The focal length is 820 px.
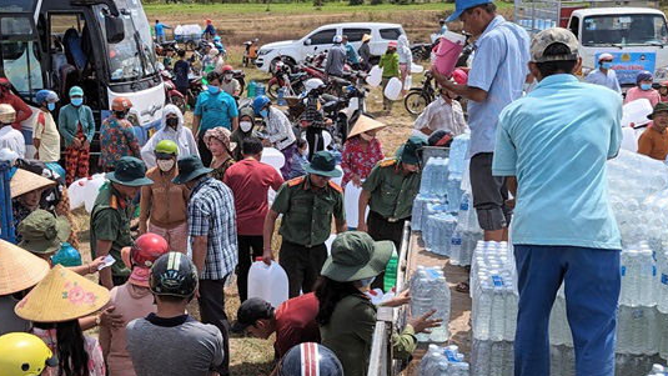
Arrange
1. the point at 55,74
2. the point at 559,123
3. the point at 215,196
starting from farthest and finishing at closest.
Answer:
the point at 55,74 → the point at 215,196 → the point at 559,123

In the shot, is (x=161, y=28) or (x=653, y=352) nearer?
(x=653, y=352)

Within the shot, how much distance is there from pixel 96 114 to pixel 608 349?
33.4 feet

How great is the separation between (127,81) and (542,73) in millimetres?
9837

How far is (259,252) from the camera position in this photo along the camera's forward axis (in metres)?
7.05

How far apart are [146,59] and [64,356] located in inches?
405

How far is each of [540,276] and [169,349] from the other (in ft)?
5.28

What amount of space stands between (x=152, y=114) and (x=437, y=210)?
7.99m

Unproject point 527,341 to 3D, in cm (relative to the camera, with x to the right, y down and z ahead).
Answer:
(80, 64, 348)

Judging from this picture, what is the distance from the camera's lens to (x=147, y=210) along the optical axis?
6.57m

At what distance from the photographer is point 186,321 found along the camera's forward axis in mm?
3652

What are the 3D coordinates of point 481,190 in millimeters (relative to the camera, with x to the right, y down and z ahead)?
(857, 18, 4924)

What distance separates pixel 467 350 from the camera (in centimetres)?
425

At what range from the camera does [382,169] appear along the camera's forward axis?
6958 mm

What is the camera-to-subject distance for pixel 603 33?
18.4 metres

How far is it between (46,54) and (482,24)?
354 inches

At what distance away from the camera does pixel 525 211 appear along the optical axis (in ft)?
11.2

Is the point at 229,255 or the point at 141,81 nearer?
the point at 229,255

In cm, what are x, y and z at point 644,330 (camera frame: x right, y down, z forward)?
(146, 68, 403)

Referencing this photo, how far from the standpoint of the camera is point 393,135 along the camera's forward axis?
17.0m

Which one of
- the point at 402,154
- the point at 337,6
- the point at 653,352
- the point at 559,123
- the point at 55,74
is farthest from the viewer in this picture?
the point at 337,6

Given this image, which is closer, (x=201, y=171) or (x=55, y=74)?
(x=201, y=171)

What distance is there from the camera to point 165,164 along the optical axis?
646 cm
